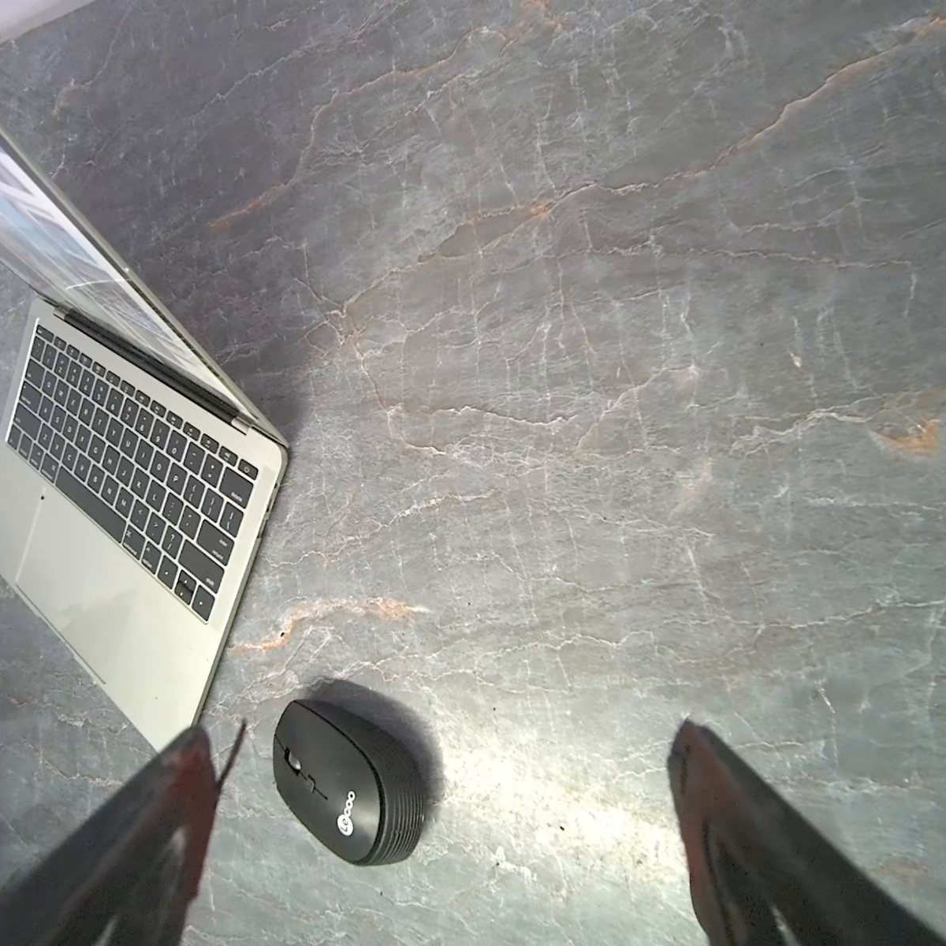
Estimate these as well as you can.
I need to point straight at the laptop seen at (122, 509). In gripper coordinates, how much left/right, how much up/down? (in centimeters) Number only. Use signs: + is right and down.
(-23.4, 11.4)
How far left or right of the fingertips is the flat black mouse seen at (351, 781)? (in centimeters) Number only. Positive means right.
-4.5
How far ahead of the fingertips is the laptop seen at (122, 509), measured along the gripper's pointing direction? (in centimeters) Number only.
26.6
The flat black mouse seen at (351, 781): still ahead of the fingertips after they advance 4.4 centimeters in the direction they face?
Yes
